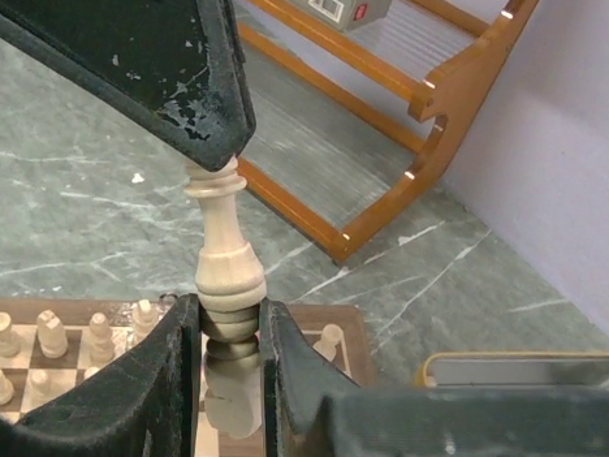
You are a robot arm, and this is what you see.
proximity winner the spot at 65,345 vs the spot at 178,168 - the spot at 65,345
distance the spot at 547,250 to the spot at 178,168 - 35.0 cm
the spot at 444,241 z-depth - 54.4 cm
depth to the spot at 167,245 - 47.1 cm
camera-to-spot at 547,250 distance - 53.6 cm
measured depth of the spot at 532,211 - 53.6 cm
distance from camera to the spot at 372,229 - 51.3 cm
